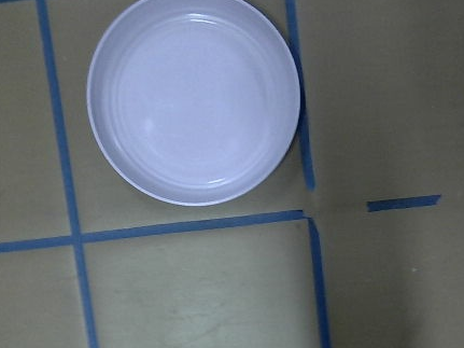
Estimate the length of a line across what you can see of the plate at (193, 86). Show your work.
Actual size ≈ 19.9 cm
Opposite edges: (87, 96), (299, 96)
Size in pixels = 299 − 87 = 212 px
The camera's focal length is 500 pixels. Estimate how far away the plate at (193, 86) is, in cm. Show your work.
Depth = focal length × actual size / size in pixels = 500 × 19.9 / 212 = 46.9 cm
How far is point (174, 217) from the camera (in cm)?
50.2
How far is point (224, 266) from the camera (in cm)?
50.8
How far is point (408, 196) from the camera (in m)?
0.499
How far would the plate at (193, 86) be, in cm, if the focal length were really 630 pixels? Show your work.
Depth = focal length × actual size / size in pixels = 630 × 19.9 / 212 = 59.1 cm
